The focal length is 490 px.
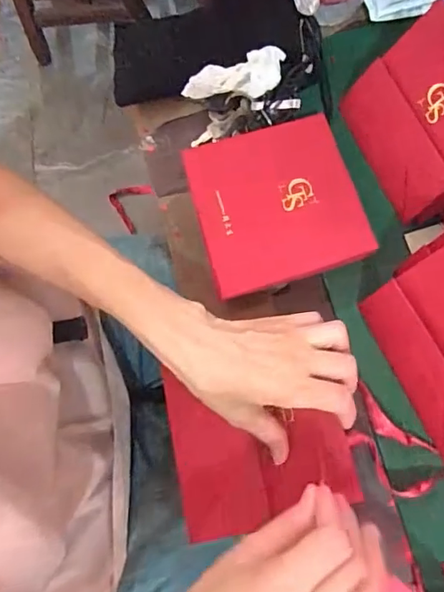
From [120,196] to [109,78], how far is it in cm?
28.1

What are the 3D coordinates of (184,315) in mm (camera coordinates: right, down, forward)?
(-25, 10, 371)

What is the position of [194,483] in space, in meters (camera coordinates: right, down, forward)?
(-0.018, 0.139, 0.416)

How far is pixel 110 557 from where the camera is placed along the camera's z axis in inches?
18.73

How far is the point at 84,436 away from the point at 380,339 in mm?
261

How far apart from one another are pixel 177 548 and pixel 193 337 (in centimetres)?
22.5

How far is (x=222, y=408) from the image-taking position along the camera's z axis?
1.202 feet

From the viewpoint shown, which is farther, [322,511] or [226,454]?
[226,454]

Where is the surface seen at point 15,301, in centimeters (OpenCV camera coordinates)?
(-15.5, -0.1, 40.0)

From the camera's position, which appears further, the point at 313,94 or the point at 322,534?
the point at 313,94

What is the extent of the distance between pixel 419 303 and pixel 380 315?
0.123 feet

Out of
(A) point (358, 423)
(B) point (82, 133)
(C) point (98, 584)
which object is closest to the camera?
(A) point (358, 423)

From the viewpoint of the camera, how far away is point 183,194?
1.548 feet

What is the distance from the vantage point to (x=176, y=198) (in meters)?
0.47

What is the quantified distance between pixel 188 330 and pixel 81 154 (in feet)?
2.59

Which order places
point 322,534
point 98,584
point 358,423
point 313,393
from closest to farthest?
1. point 322,534
2. point 313,393
3. point 358,423
4. point 98,584

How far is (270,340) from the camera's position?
367 millimetres

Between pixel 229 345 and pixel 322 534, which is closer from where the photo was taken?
pixel 322 534

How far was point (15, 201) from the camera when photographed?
38.1 cm

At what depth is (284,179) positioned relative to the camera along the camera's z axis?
41.9 cm

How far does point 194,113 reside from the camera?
0.48m

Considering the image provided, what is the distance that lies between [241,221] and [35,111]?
0.85m

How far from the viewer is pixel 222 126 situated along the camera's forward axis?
472 mm
